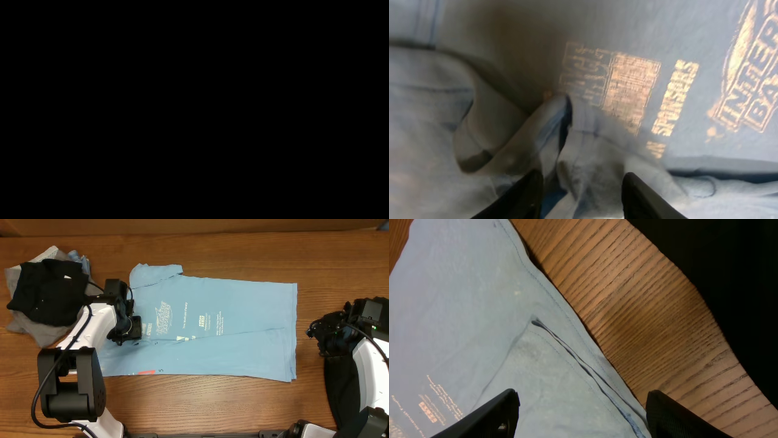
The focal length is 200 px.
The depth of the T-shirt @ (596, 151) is 10.2 cm.
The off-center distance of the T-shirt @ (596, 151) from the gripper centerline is 0.7 cm right.
